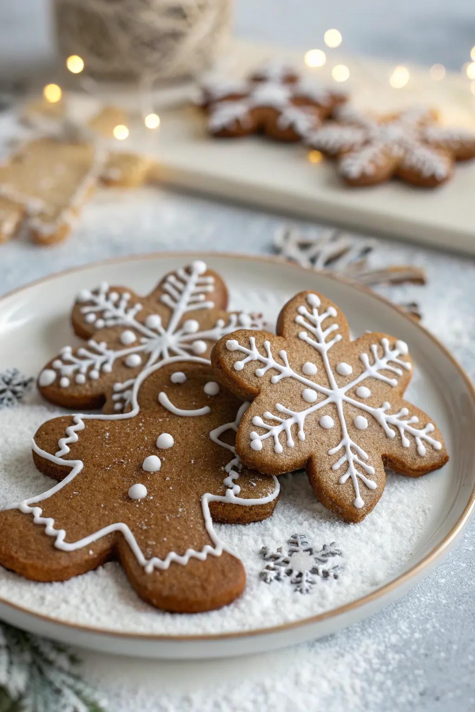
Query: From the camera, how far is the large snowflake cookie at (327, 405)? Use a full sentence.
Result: The image puts the large snowflake cookie at (327, 405) at a depth of 16.3 inches.
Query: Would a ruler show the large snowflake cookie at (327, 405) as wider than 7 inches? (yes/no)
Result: No
